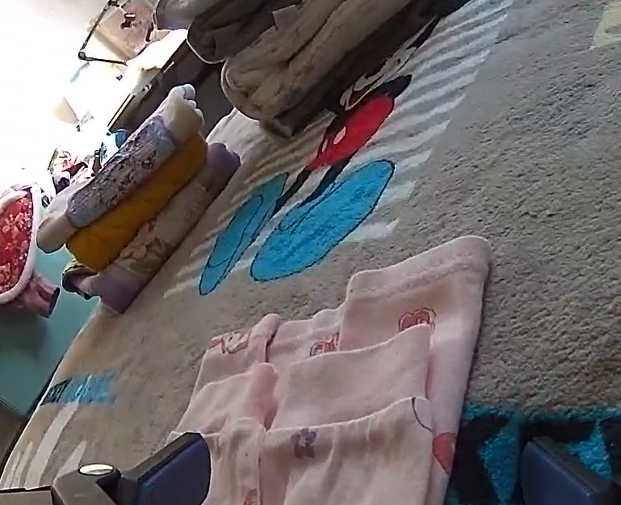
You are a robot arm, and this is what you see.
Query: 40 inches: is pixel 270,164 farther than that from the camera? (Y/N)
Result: N
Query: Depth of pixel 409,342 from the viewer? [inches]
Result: ~7.4 inches
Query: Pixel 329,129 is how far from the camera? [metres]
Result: ~0.459 metres
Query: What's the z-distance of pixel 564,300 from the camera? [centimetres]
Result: ~15.7 centimetres
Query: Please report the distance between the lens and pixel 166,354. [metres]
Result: ~0.398 metres
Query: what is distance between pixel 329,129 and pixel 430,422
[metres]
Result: ~0.331 metres
